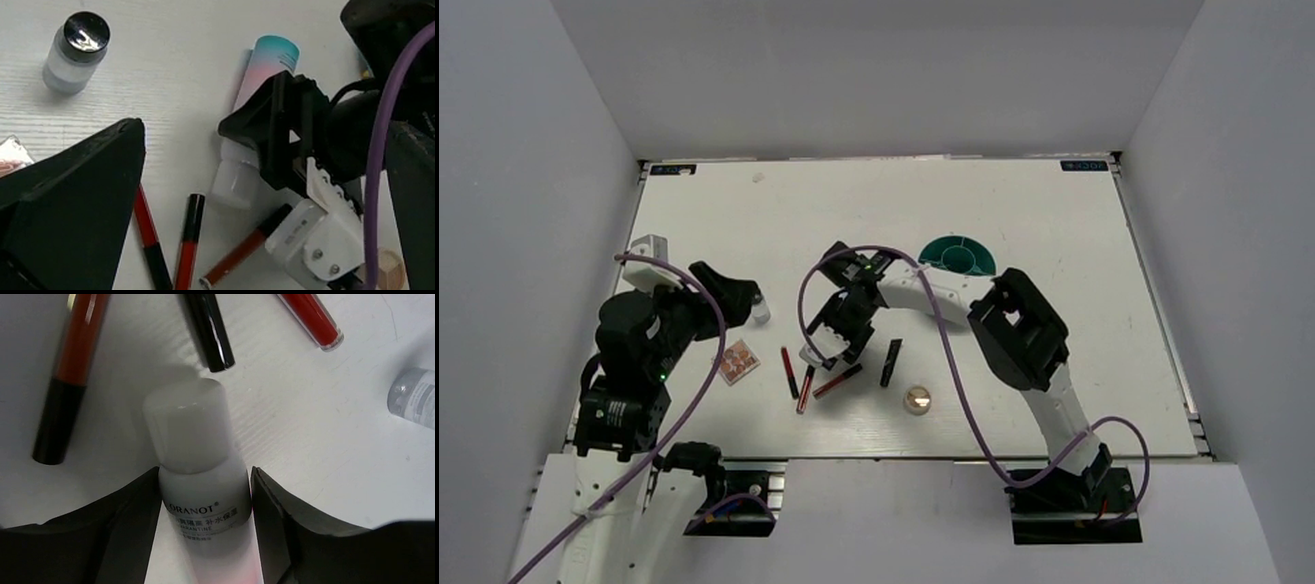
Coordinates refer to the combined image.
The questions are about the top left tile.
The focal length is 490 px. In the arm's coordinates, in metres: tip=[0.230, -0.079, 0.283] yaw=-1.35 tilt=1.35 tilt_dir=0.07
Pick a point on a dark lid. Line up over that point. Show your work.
Dark lid: pixel (77, 52)
Where the gripper would land: (78, 221)
Error right in the picture ≈ -0.034 m
Error up in the picture ≈ 0.096 m
Picture right, in the arm's axes = (cos(yaw), sin(yaw)) = (cos(-1.35), sin(-1.35)) = (0.219, -0.976)
Picture up, in the arm's axes = (-sin(yaw), cos(yaw)) = (0.976, 0.219)
Move = error right × picture right + error up × picture up = -0.034 × (0.219, -0.976) + 0.096 × (0.976, 0.219) = (0.086, 0.054) m
New position = tip + move = (0.230, -0.079) + (0.086, 0.054) = (0.316, -0.025) m
Length of the move = √(0.086² + 0.054²) = 0.102 m
Lined up to begin with (within 0.02 m)? 0.102 ≥ 0.02, so no
